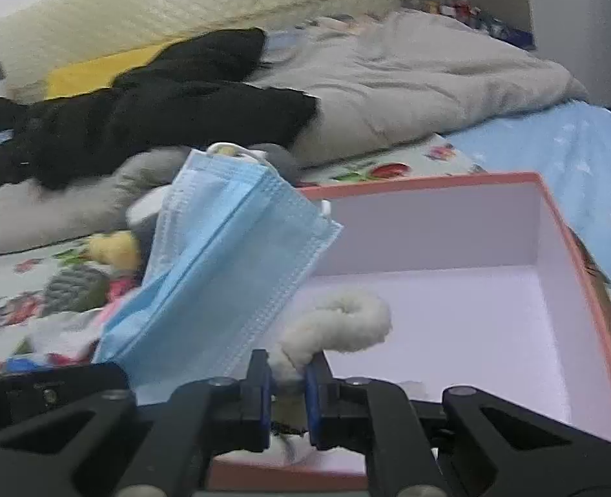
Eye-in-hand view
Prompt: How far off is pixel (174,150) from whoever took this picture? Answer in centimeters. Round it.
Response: 80 cm

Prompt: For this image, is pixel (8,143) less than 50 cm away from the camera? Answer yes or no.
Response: no

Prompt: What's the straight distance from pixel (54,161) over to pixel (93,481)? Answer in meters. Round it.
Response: 0.93 m

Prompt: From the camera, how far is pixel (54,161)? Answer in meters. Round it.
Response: 0.85 m

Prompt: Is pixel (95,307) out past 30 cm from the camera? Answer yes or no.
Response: yes

